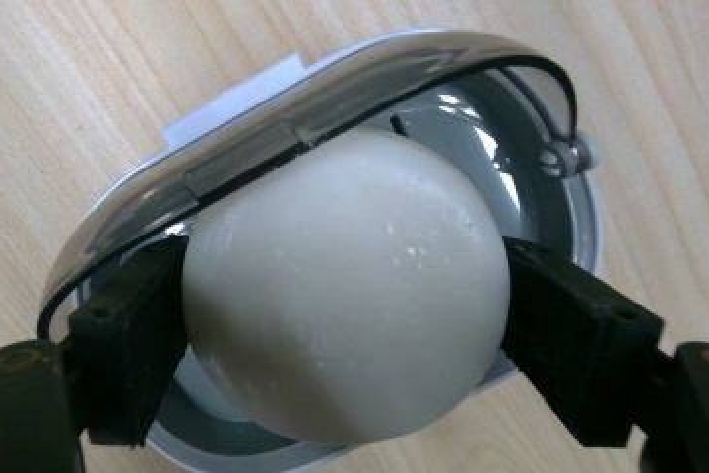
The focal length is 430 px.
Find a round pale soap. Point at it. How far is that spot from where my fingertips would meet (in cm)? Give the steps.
Where the fingertips would meet: at (336, 261), depth ≈ 11.2 cm
Round pale soap: at (345, 280), depth ≈ 7.5 cm
Forward = object depth - fingertip depth = 7.5 - 11.2 = -3.7 cm
Right of the fingertips ≈ -0.1 cm
Down from the fingertips ≈ 0.1 cm
Straight-line distance = sqrt(forward^2 + right^2 + down^2) = sqrt((-3.7)^2 + (-0.1)^2 + 0.1^2) = 3.7 cm
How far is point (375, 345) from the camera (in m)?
0.08
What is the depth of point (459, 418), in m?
0.17
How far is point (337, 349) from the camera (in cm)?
7.7
